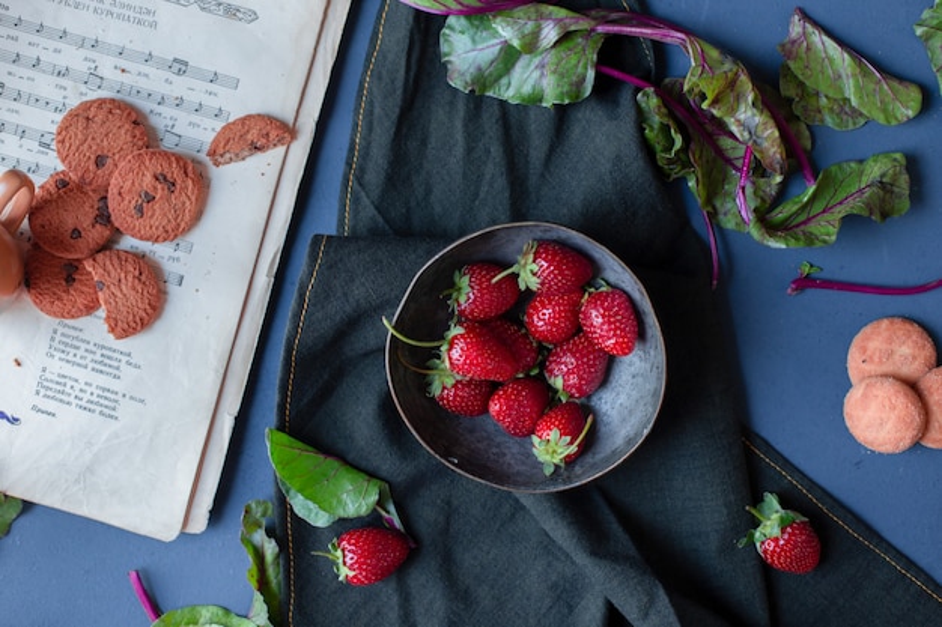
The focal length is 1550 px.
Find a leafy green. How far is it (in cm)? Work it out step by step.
Pixel: (838, 202)
Edges: (756, 238), (905, 172)
Apparent span = sqrt((905 - 756)^2 + (238 - 172)^2) = 163 px
Actual span: about 9.3 cm
Distance from the camera = focal length * actual span / apparent span = 1550 * 9.3 / 163 = 88.4 cm
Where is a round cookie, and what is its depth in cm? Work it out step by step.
Pixel: (155, 196)
Edges: (112, 211), (202, 179)
Apparent span = sqrt((202 - 112)^2 + (211 - 179)^2) = 96 px
Actual span: about 5.7 cm
Distance from the camera = focal length * actual span / apparent span = 1550 * 5.7 / 96 = 92.0 cm
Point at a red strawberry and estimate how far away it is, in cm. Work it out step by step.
Pixel: (468, 351)
Edges: (382, 322), (515, 366)
Apparent span = sqrt((515 - 382)^2 + (366 - 322)^2) = 140 px
Actual span: about 7.6 cm
Distance from the camera = focal length * actual span / apparent span = 1550 * 7.6 / 140 = 84.1 cm
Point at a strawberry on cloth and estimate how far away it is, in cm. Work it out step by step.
Pixel: (783, 537)
Edges: (754, 507), (813, 569)
Apparent span = sqrt((813 - 754)^2 + (569 - 507)^2) = 86 px
Actual span: about 4.9 cm
Distance from the camera = focal length * actual span / apparent span = 1550 * 4.9 / 86 = 88.3 cm
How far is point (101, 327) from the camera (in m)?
0.931
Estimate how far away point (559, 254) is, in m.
0.846
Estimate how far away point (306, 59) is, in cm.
91.8
